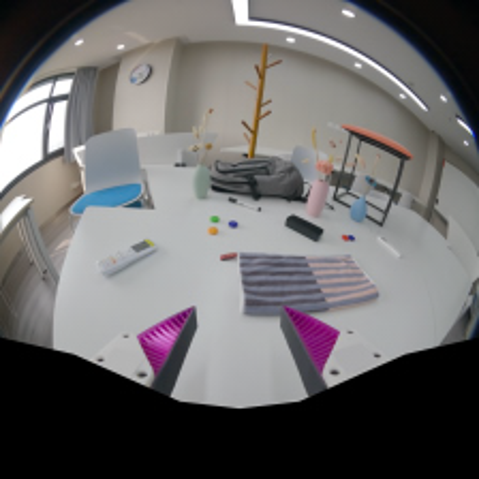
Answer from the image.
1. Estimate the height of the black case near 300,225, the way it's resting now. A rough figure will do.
3 centimetres
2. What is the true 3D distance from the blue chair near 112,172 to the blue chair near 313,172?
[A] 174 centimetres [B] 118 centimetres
A
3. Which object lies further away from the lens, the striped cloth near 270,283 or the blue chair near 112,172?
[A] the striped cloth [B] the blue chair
B
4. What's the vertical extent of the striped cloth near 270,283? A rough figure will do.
2 centimetres
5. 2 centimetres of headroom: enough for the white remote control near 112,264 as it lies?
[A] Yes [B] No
B
